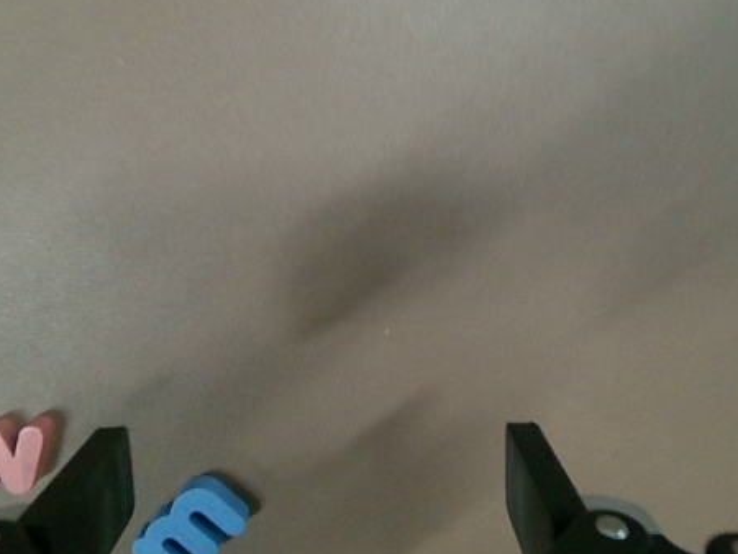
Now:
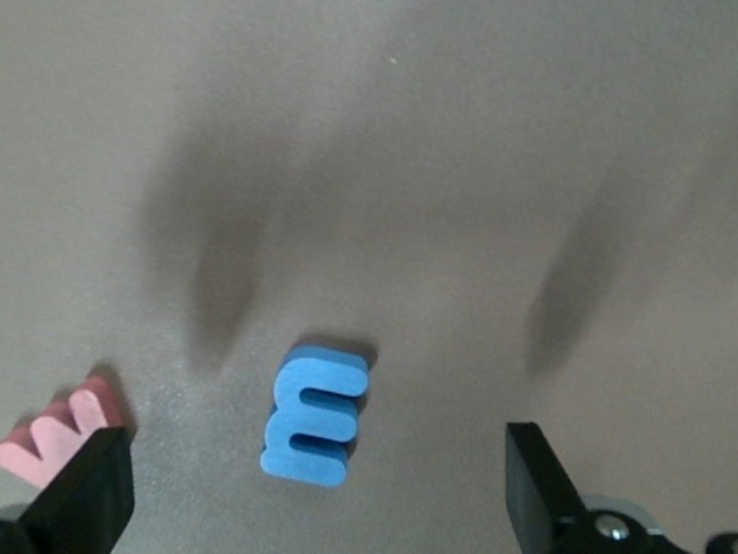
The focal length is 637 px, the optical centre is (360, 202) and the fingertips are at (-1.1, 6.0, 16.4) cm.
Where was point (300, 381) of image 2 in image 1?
[196, 504]
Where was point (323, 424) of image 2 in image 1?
[194, 541]
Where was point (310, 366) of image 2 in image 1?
[209, 498]
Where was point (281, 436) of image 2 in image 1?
[159, 534]
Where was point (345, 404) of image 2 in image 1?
[218, 535]
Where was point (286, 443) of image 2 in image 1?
[160, 541]
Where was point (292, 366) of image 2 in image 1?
[197, 492]
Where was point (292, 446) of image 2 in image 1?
[163, 545]
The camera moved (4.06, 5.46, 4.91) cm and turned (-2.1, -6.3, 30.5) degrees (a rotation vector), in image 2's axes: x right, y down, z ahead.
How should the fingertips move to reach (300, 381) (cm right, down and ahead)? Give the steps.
Match in image 1: (196, 504)
Lens distortion: small
Corrected for the turn = (196, 504) rotated by (2.1, 6.3, -30.5) degrees = (432, 497)
Shift in x = 432 - 300 = 132 px
Pixels from centre = 432 - 360 = 72 px
Depth = (focal length × move right - pixels from centre × move ahead) / shift = (637 × 4.06 - 72 × 4.91) / 132 = (2586.22 - 353.52) / 132 = 2232.7 / 132 = 16.9 cm
Right of the camera = (x - centre x) × depth / focal length = (300 - 360) × 16.9 / 637 = -1.6 cm
Down from the camera = (y - centre y) × depth / focal length = (381 - 202) × 16.9 / 637 = 4.7 cm
Offset = (right, down, depth) - fingertips = (-1.6, 4.7, 16.9) - (-1.1, 6.0, 16.4) = (-0.5, -1.3, 0.5) cm
Between the fingers? maybe
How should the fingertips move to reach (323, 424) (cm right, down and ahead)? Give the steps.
Match in image 1: (194, 541)
Lens distortion: small
Corrected for the turn = (194, 541) rotated by (2.1, 6.3, -30.5) degrees = (448, 529)
Shift in x = 448 - 323 = 125 px
Pixels from centre = 448 - 360 = 88 px
Depth = (focal length × move right - pixels from centre × move ahead) / shift = (637 × 4.06 - 88 × 4.91) / 125 = (2586.22 - 432.08) / 125 = 2154.14 / 125 = 17.2 cm
Right of the camera = (x - centre x) × depth / focal length = (323 - 360) × 17.2 / 637 = -1.0 cm
Down from the camera = (y - centre y) × depth / focal length = (424 - 202) × 17.2 / 637 = 6.0 cm
Offset = (right, down, depth) - fingertips = (-1.0, 6.0, 17.2) - (-1.1, 6.0, 16.4) = (0.1, 0.0, 0.8) cm
Between the fingers? maybe
